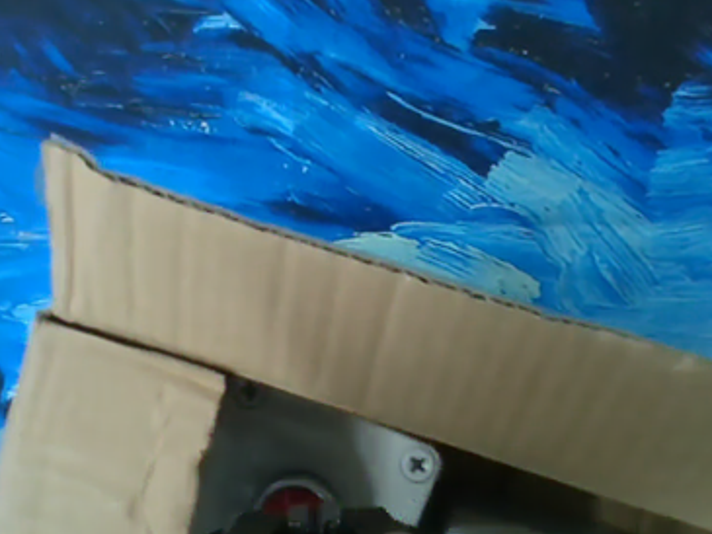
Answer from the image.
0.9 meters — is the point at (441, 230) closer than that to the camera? Yep.
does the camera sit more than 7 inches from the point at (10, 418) Yep.
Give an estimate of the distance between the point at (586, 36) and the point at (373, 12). 88 millimeters.
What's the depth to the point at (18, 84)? 385 millimeters.
